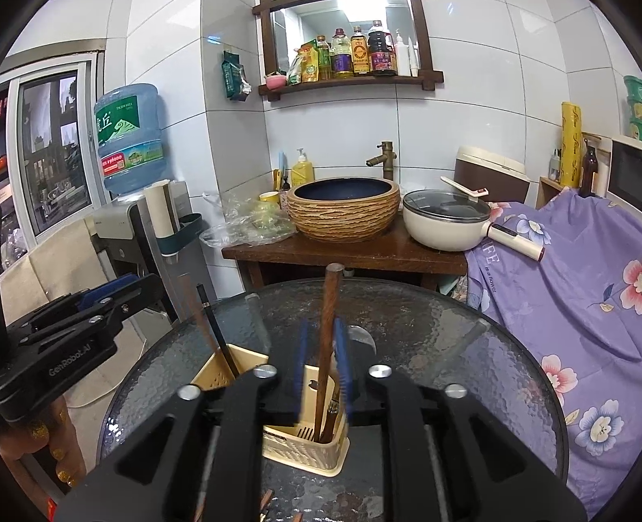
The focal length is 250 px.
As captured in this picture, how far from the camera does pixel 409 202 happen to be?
0.685 metres

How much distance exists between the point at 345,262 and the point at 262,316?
0.984ft

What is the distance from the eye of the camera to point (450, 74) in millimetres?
692

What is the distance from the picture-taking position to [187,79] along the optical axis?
598 millimetres

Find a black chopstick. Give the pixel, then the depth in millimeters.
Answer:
[217, 325], 226 millimeters

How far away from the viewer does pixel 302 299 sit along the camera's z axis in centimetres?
55.3

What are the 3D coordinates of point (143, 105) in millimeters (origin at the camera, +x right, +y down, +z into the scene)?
(-591, -516, 553)

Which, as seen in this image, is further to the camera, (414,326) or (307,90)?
(307,90)

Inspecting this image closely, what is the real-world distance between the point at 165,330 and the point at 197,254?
33.9 centimetres

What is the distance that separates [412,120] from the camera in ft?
2.788

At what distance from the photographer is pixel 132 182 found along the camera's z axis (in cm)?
64.2

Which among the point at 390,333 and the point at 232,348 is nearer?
the point at 232,348

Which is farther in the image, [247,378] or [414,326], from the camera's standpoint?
[414,326]

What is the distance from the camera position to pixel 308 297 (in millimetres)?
557

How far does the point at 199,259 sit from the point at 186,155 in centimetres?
42.0

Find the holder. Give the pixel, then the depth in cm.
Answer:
(296, 447), 16.7 cm

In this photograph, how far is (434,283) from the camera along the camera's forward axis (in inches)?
27.41

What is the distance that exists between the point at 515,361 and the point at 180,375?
60.2cm

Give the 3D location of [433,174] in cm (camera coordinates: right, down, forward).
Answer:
(47.7, -36.2, 93.5)
